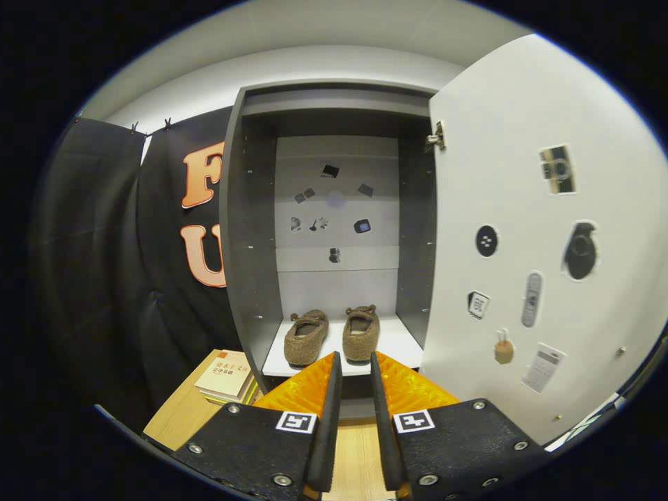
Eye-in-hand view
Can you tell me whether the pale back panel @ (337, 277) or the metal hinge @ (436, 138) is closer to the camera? metal hinge
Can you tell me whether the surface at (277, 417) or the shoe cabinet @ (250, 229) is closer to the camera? surface at (277, 417)
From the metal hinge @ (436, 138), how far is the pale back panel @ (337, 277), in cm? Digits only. 46.5
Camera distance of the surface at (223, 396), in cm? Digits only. 46.1
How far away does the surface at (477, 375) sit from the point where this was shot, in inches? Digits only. 7.7
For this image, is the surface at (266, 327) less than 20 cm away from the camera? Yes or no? No
